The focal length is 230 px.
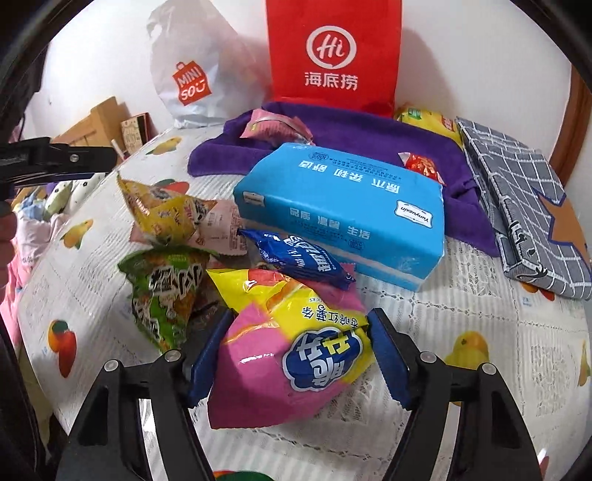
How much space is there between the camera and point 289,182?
0.160m

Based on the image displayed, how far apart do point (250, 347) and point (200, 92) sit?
471 millimetres

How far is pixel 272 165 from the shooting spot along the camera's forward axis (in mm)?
174

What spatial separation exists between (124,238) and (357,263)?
257 millimetres

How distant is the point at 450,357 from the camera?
0.129 m

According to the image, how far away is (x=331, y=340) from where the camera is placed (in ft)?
0.299

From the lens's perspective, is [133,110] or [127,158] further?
[133,110]

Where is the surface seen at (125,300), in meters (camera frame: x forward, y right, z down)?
(0.158, -0.158, 0.044)

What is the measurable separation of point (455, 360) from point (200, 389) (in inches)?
6.54

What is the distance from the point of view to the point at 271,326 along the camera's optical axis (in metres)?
0.089

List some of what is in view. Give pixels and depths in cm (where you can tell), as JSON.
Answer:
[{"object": "dark blue packet", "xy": [300, 259], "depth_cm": 11.8}, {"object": "checked cloth pouch", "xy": [525, 207]}, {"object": "fruit-print tablecloth", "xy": [462, 315], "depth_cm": 14.9}, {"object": "red paper bag", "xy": [332, 52]}, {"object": "white plastic bag", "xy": [192, 81], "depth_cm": 32.4}, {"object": "yellow packet", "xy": [167, 214], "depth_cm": 12.1}]

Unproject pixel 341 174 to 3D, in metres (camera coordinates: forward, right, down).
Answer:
(0.161, 0.030, -0.057)

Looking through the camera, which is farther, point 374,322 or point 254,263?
point 254,263

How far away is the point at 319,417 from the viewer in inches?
4.36

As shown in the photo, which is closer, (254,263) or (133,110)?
(254,263)

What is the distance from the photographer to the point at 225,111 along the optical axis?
1.239 feet

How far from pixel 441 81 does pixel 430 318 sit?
477 millimetres

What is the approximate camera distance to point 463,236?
0.635 feet
